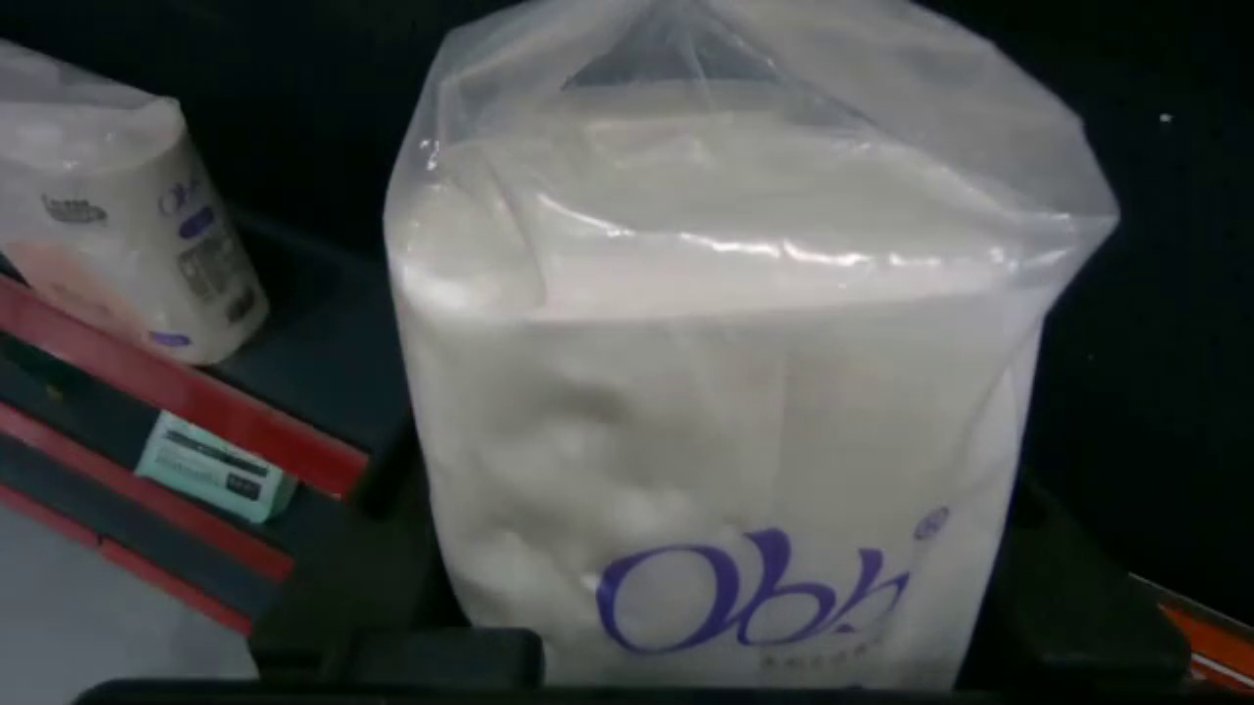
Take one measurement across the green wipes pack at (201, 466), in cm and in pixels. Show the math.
True span ≈ 17.3 cm
Edges: (147, 441), (285, 506)
Apparent span = √((285 - 147)² + (506 - 441)²) = 153 px
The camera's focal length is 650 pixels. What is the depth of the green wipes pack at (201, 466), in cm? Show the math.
Distance = focal length · true span / apparent span = 650 · 17.3 / 153 = 73.5 cm
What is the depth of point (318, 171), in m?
0.49
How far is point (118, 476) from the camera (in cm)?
75.6
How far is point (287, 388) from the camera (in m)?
0.41
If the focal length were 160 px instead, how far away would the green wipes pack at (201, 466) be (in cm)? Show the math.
Distance = focal length · true span / apparent span = 160 · 17.3 / 153 = 18.1 cm
